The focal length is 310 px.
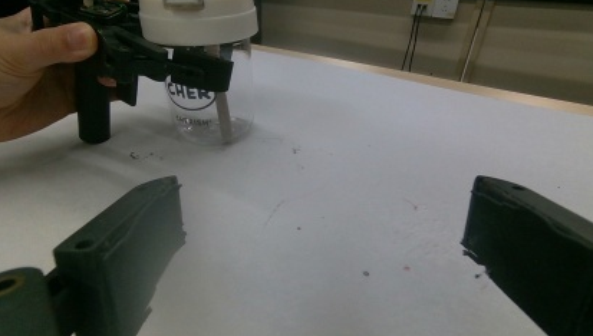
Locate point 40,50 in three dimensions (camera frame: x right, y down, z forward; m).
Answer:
(-0.151, -0.069, 0.182)

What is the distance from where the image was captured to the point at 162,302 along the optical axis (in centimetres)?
14.7

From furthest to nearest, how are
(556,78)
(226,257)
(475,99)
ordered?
1. (556,78)
2. (475,99)
3. (226,257)

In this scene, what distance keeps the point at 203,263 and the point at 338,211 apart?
3.38 inches

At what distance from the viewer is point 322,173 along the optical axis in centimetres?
23.3

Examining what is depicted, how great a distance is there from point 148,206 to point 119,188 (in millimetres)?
166

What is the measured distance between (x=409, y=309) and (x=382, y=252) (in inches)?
1.34

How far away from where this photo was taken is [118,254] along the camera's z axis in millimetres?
63

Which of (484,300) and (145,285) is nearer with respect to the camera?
(145,285)

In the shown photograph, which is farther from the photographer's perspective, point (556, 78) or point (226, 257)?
point (556, 78)

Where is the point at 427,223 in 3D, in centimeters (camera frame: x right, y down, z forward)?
(7.9, 3.4, 19.0)

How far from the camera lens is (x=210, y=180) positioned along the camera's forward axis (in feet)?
0.739

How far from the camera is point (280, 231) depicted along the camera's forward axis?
7.26 inches

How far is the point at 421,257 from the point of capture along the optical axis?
0.554ft

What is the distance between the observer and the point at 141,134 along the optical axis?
281mm

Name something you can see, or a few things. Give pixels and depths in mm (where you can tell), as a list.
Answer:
- straw [224,121]: 251 mm
- clear plastic cup [208,104]

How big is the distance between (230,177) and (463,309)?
16.2 cm

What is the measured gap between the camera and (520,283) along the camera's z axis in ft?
0.247
